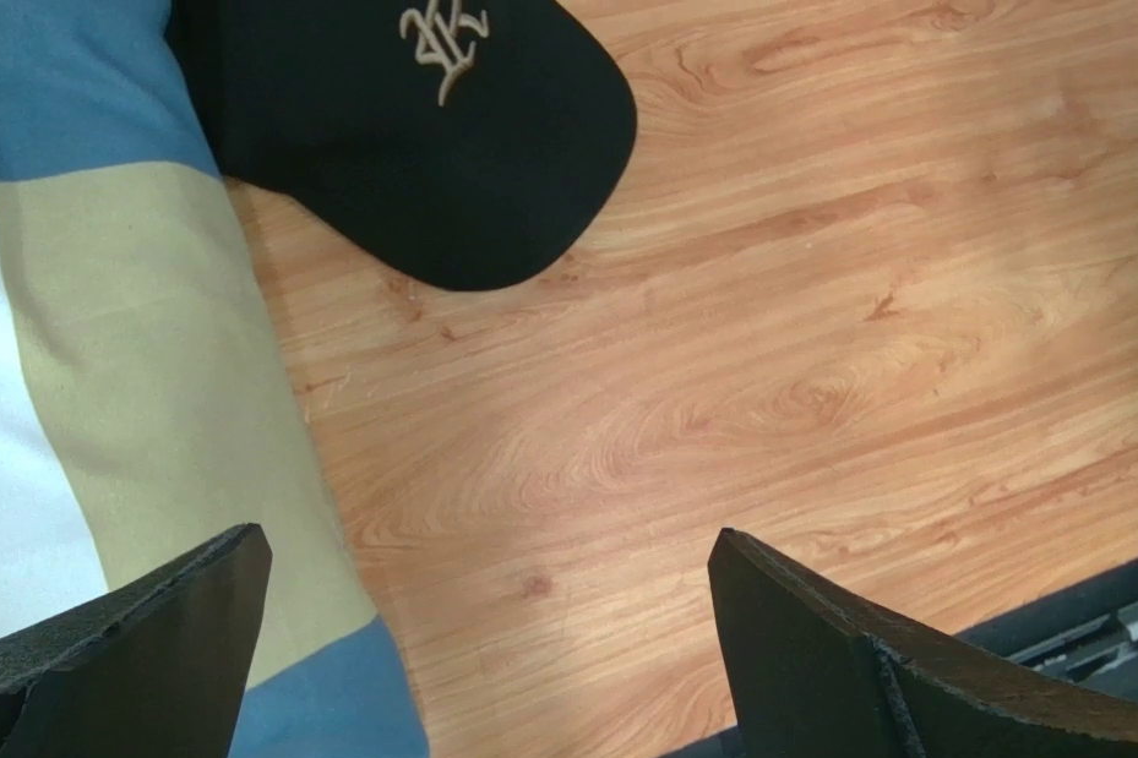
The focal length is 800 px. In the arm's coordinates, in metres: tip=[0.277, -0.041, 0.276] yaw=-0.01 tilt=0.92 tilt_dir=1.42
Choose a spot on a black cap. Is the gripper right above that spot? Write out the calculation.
Black cap: at (429, 114)
Going straight down, the gripper lands at: (395, 497)
Offset right in the picture ≈ 0.008 m
Offset up in the picture ≈ 0.175 m
Picture right, in the arm's axes = (cos(yaw), sin(yaw)) = (cos(-0.01), sin(-0.01)) = (1.000, -0.010)
Picture up, in the arm's axes = (-sin(yaw), cos(yaw)) = (0.010, 1.000)
Move = offset right × picture right + offset up × picture up = 0.008 × (1.000, -0.010) + 0.175 × (0.010, 1.000) = (0.010, 0.175) m
Goal = tip + move = (0.277, -0.041) + (0.010, 0.175) = (0.287, 0.134) m
Distance to move = √(0.010² + 0.175²) = 0.175 m
Lined up (within 0.02 m)? 0.175 ≥ 0.02, so no
